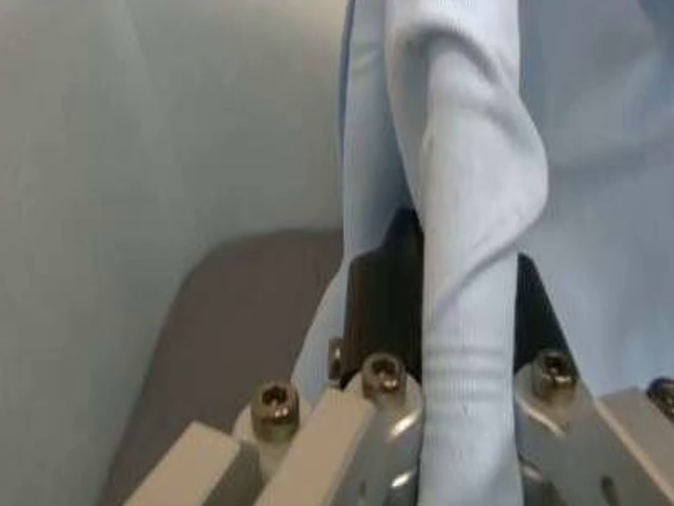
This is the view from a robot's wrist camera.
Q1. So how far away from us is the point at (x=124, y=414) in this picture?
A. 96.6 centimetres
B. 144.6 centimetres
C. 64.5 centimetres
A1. C.

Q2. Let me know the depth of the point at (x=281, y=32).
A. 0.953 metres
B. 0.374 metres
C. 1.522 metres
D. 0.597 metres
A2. D.

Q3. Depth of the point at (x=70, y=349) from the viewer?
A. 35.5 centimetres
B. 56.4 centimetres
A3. B.

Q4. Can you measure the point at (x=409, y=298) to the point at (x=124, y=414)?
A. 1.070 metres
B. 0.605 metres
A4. B.

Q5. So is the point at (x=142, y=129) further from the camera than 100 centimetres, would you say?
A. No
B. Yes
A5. A.

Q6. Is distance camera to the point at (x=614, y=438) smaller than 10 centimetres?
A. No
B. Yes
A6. B.

